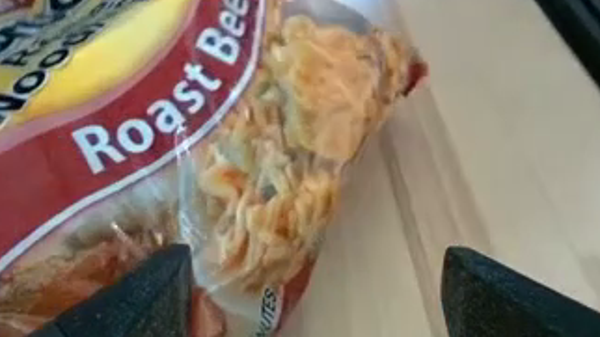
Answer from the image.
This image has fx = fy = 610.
<question>Compare the surface at column 192, row 112 with the surface at column 576, row 25: which one is closer to the camera? Answer in a sentence.</question>
<answer>Between the surface at column 192, row 112 and the surface at column 576, row 25, the lens is nearest to the surface at column 192, row 112.</answer>
<question>Which of these two is further from the camera: the surface at column 289, row 321, the surface at column 274, row 242? Answer in a sentence.</question>
<answer>Of the pair the surface at column 289, row 321 and the surface at column 274, row 242, the one farther out is the surface at column 289, row 321.</answer>
<question>What distance separates the surface at column 32, row 148 from the camera in centimetres? Answer in a sentence.</question>
<answer>Relative to the camera, the surface at column 32, row 148 sits at a depth of 10.7 cm.</answer>
